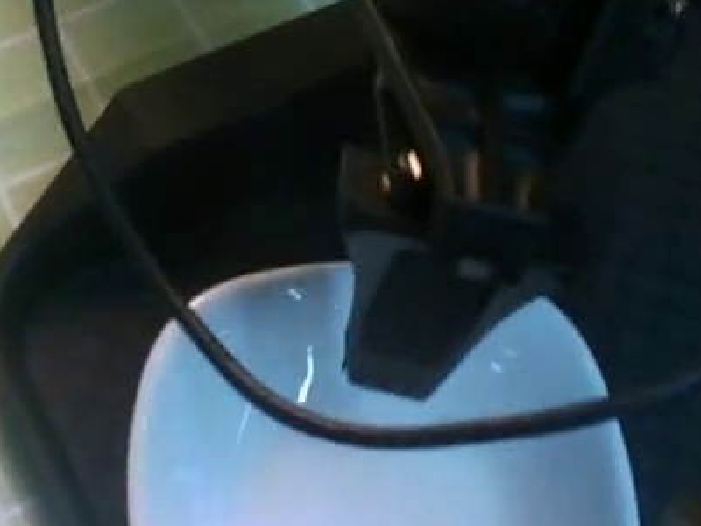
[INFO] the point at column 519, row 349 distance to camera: 430 mm
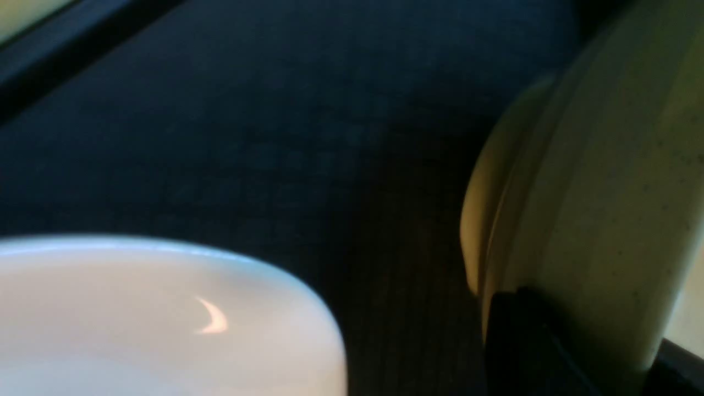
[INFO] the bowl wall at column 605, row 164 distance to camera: 86 mm
